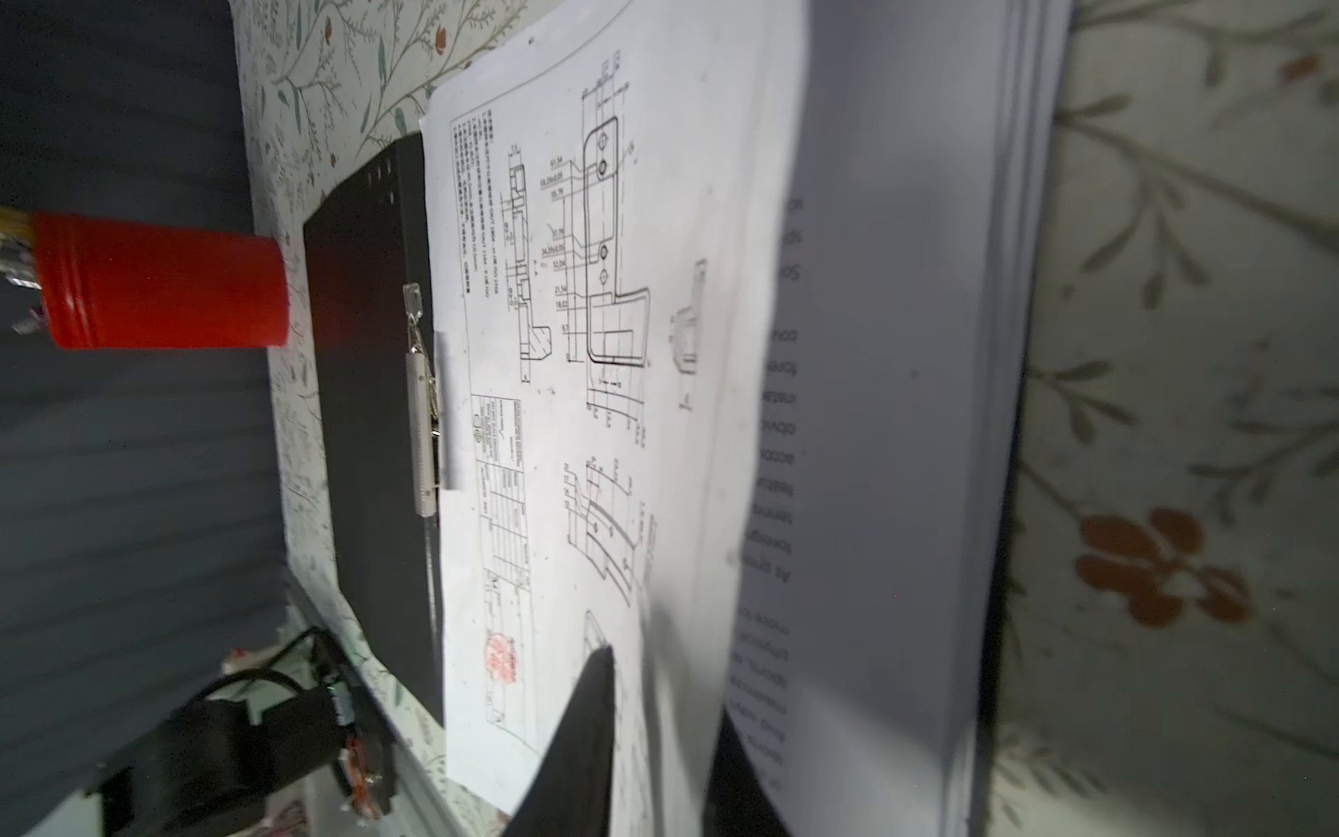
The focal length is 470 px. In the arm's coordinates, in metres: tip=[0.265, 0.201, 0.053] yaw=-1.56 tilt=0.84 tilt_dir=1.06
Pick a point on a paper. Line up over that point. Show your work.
Paper: pixel (611, 137)
Going straight down, the gripper lands at: (737, 609)
Offset right in the picture ~ -0.035 m
Offset up in the picture ~ 0.115 m
Picture right, in the arm's axes = (cos(yaw), sin(yaw)) = (cos(-1.56), sin(-1.56)) = (0.011, -1.000)
Picture up, in the arm's axes = (-sin(yaw), cos(yaw)) = (1.000, 0.011)
Move = offset right * picture right + offset up * picture up = -0.035 * (0.011, -1.000) + 0.115 * (1.000, 0.011) = (0.115, 0.036) m
New position = tip + move = (0.265, 0.201) + (0.115, 0.036) = (0.380, 0.237) m
Length of the move = sqrt(0.115**2 + 0.036**2) = 0.121 m
Lined up to begin with (within 0.02 m)? 0.121 >= 0.02, so no
